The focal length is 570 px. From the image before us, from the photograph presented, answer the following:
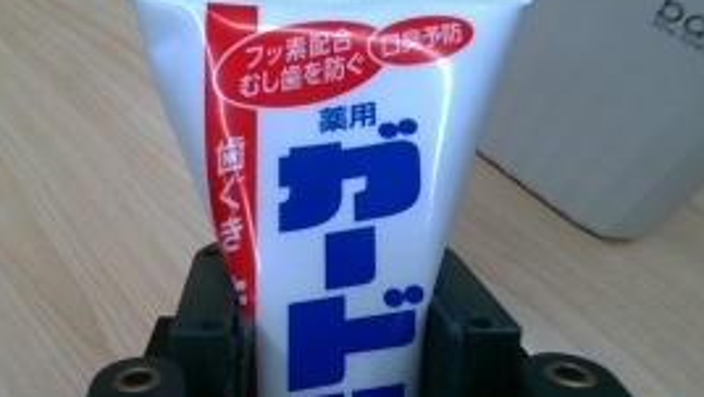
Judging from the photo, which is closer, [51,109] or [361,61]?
[361,61]

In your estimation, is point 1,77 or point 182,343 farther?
point 1,77

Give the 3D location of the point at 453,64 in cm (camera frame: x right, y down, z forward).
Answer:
(1.2, -1.7, 7.5)

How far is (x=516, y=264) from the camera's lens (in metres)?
0.232

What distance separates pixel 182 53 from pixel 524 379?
58 millimetres

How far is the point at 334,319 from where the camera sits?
78mm

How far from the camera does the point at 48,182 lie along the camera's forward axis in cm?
22.3

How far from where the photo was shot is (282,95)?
7.2 centimetres

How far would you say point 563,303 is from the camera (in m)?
0.225

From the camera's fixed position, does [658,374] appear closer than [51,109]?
Yes

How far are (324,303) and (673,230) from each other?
21.8 centimetres

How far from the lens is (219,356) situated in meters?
0.069

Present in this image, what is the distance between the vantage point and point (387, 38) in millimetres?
73

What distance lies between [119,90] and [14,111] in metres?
0.047

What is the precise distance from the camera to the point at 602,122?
0.205m

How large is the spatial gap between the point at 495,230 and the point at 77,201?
17.0 centimetres

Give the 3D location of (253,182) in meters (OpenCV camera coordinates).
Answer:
(-0.013, -0.002, 0.073)

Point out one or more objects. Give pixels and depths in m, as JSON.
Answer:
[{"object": "white container", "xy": [626, 72], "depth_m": 0.189}, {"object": "white toothpaste tube", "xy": [337, 190], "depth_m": 0.075}]
